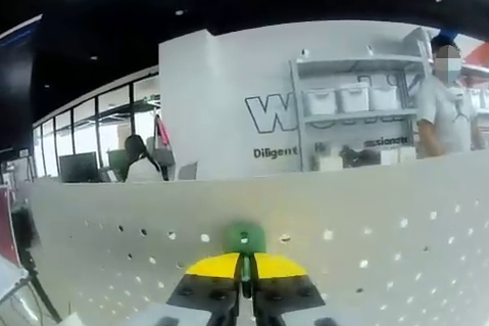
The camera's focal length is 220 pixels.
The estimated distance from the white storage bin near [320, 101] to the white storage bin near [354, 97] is 339 mm.
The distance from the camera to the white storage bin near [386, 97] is 1717 mm.
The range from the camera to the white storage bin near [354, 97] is 1764 mm.
